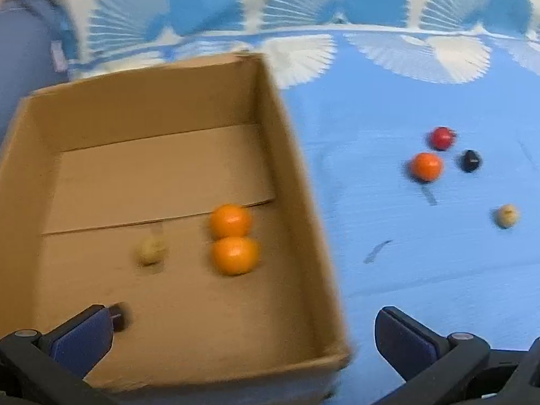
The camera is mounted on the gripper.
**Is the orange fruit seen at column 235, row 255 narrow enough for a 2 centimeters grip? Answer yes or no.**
no

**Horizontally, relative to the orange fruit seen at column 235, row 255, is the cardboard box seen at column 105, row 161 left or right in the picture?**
left

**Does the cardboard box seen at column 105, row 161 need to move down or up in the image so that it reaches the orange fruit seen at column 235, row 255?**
down

